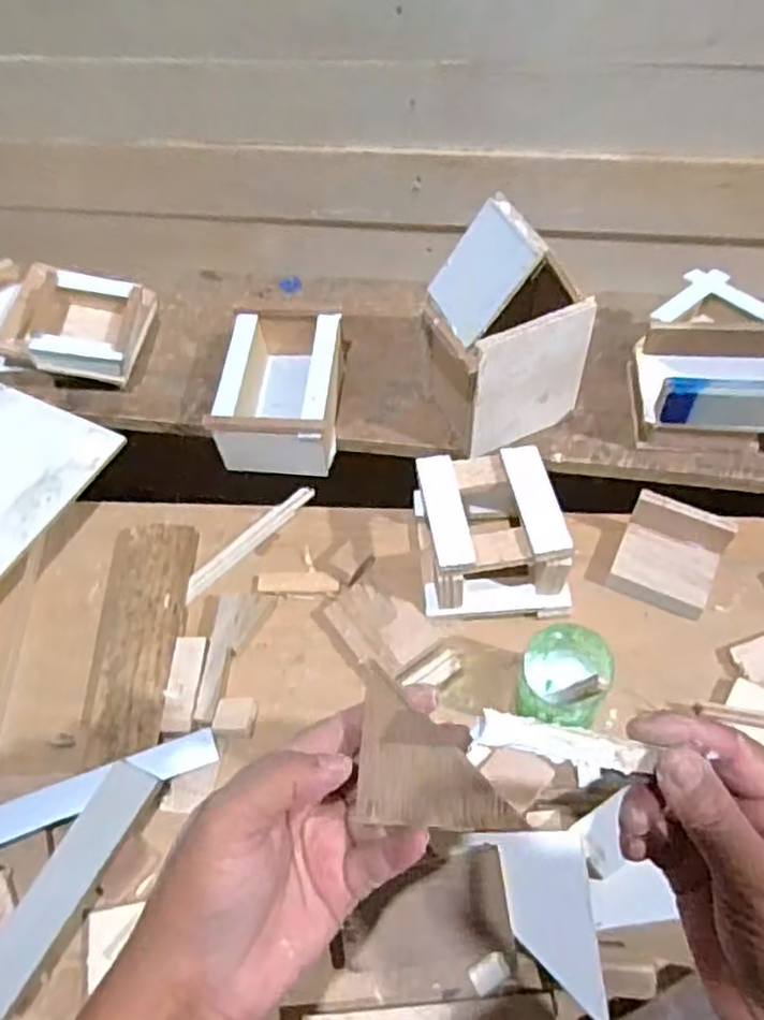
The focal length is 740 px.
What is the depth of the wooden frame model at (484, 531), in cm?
54.4
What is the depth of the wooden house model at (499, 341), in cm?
57.4
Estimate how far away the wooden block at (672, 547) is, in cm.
55.1
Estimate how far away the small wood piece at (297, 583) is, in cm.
58.8
